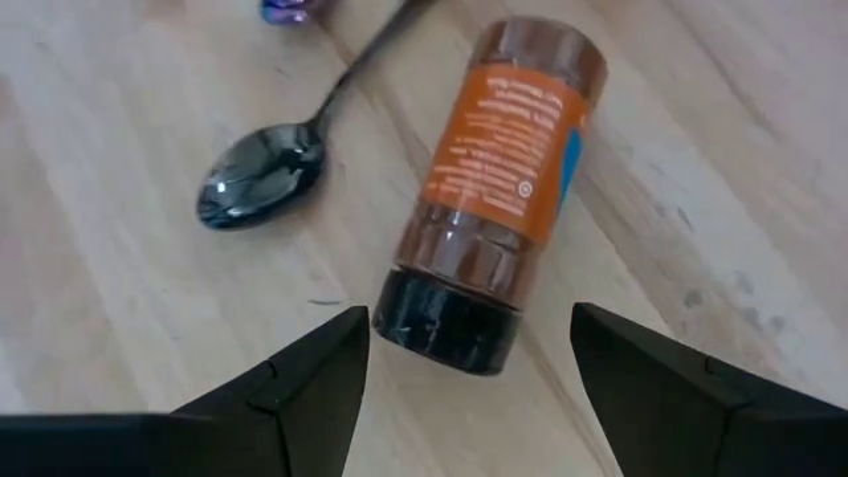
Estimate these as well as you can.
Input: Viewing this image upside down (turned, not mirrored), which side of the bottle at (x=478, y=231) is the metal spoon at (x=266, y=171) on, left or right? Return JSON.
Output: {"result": "right"}
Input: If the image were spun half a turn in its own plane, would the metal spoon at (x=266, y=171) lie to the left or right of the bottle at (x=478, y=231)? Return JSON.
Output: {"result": "right"}
